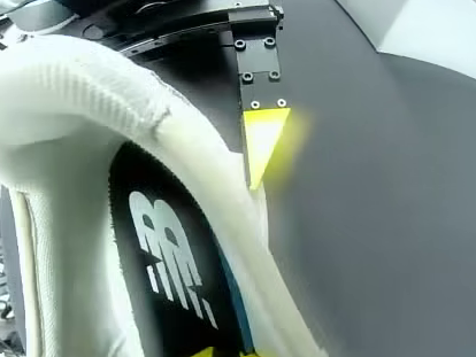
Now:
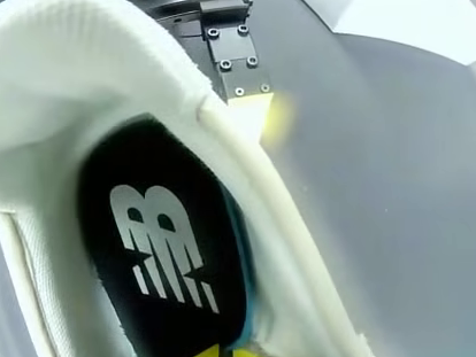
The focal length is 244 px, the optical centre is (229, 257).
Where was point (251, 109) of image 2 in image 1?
[265, 123]
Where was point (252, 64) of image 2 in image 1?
[274, 78]
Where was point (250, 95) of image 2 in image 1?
[265, 109]
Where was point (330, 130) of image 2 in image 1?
[353, 151]
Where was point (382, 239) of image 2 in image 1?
[391, 270]
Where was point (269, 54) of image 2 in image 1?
[297, 68]
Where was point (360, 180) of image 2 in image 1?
[377, 207]
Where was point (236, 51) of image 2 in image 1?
[259, 63]
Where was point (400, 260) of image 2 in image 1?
[408, 295]
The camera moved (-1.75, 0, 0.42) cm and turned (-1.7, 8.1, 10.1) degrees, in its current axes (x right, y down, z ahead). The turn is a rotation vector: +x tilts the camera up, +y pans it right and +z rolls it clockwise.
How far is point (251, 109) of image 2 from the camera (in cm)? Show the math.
Same point in image 1: (265, 123)
Lens distortion: too large to triangulate
Depth ≈ 8.7 cm
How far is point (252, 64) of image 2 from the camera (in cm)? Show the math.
Same point in image 1: (274, 78)
Lens distortion: too large to triangulate
Depth ≈ 8.1 cm
